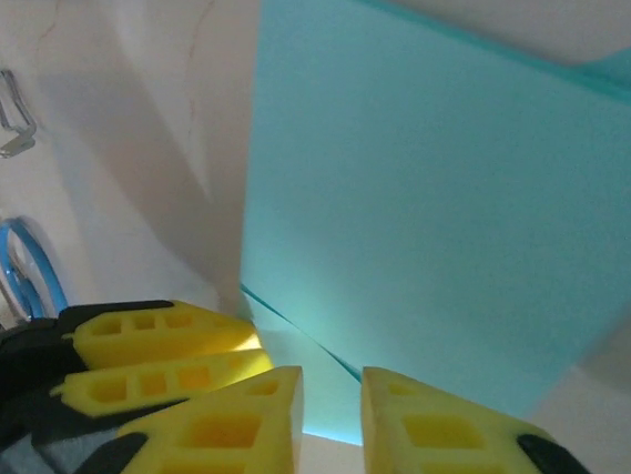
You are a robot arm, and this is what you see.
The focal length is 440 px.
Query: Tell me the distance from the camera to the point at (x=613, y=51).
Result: 71 millimeters
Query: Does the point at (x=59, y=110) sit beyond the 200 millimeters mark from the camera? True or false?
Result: true
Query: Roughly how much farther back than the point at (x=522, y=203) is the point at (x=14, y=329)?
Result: 62 millimeters
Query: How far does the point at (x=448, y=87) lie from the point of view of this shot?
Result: 92 millimeters
